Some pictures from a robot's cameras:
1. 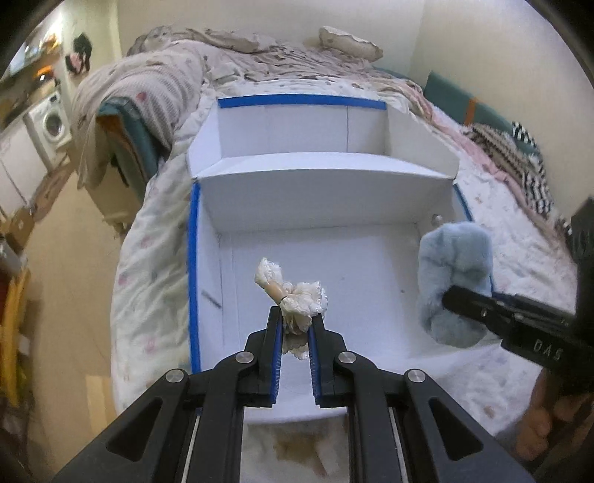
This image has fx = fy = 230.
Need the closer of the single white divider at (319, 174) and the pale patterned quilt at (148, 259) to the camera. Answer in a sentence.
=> Of the single white divider at (319, 174) and the pale patterned quilt at (148, 259), the lower depth value goes to the single white divider.
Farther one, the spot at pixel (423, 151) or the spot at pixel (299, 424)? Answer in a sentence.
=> Measured from the camera, the farther of the spot at pixel (423, 151) and the spot at pixel (299, 424) is the spot at pixel (423, 151).
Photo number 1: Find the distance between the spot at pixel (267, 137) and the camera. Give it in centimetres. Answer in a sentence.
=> In camera coordinates, the spot at pixel (267, 137) has a depth of 39.7 centimeters.
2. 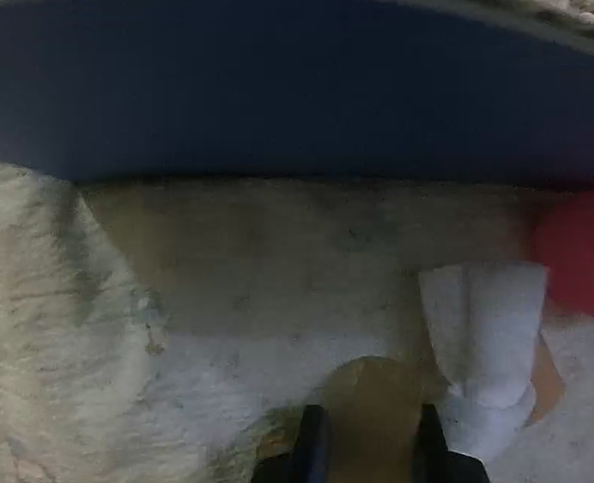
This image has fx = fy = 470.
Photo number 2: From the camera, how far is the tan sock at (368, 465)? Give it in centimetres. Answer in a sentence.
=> As far as I can tell, the tan sock at (368, 465) is 11.2 centimeters from the camera.
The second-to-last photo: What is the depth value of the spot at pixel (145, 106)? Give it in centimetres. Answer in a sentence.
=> The distance between the lens and the spot at pixel (145, 106) is 32.4 centimeters.
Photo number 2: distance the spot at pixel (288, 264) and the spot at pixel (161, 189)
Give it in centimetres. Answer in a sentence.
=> As the crow flies, the spot at pixel (288, 264) to the spot at pixel (161, 189) is 4.2 centimeters.
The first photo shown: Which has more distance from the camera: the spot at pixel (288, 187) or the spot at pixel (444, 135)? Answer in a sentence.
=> As for the spot at pixel (444, 135) and the spot at pixel (288, 187), the farther away is the spot at pixel (444, 135).
